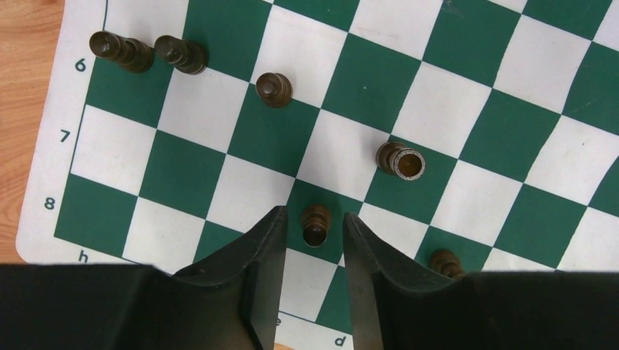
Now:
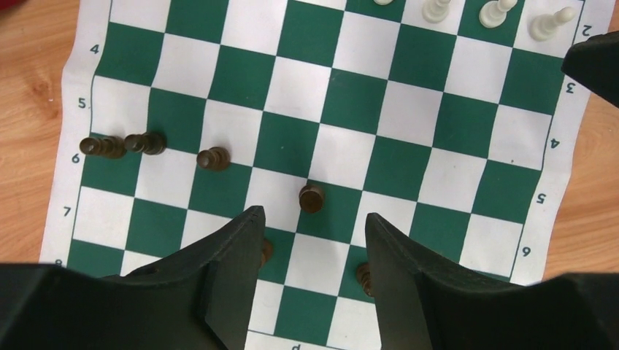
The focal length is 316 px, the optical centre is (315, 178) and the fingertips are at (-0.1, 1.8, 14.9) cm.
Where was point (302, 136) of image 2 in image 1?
[394, 76]
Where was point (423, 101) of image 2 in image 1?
[561, 51]
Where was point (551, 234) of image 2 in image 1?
out of view
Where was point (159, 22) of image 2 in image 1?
out of view
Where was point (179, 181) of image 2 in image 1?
[220, 115]
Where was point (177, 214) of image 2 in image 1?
[211, 159]
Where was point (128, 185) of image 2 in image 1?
[149, 111]
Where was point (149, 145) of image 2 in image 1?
[187, 57]
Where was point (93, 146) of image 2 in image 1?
[108, 45]
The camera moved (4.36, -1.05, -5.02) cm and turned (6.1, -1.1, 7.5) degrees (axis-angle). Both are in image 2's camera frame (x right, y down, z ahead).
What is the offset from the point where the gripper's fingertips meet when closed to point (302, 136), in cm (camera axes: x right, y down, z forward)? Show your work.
Match in image 1: (394, 76)
Lens distortion: small
With the camera's turn undone = (394, 76) rotated by (-6.1, 1.1, -7.5) degrees = (387, 102)
Parallax in x = 387 - 302 = 85 px
Pixels from centre = 387 - 315 = 72 px
Depth = (focal length * move right - pixels from centre * move ahead) / parallax = (316 * 4.36 - 72 * (-5.02)) / 85 = (1377.76 - (-361.44)) / 85 = 1739.2 / 85 = 20.5 cm
Right of the camera = (x - centre x) * depth / focal length = (302 - 315) * 20.5 / 316 = -0.8 cm
Down from the camera = (y - centre y) * depth / focal length = (136 - 178) * 20.5 / 316 = -2.7 cm
From the fingertips = (right, down, depth) - fingertips = (-0.8, -2.7, 20.5) - (-0.1, 1.8, 14.9) = (-0.7, -4.5, 5.6) cm
Between the fingers? no
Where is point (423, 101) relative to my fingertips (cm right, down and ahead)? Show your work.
Match in image 1: (561, 51)
Lens distortion: small
With the camera's turn undone = (561, 51) rotated by (-6.1, 1.1, -7.5) degrees = (544, 57)
Parallax in x = 544 - 423 = 121 px
Pixels from centre = 544 - 315 = 229 px
Depth = (focal length * move right - pixels from centre * move ahead) / parallax = (316 * 4.36 - 229 * (-5.02)) / 121 = (1377.76 - (-1149.58)) / 121 = 2527.34 / 121 = 20.9 cm
Right of the camera = (x - centre x) * depth / focal length = (423 - 315) * 20.9 / 316 = 7.1 cm
Down from the camera = (y - centre y) * depth / focal length = (101 - 178) * 20.9 / 316 = -5.1 cm
From the fingertips = (right, down, depth) - fingertips = (7.1, -5.1, 20.9) - (-0.1, 1.8, 14.9) = (7.2, -6.9, 6.0) cm
Between the fingers? no
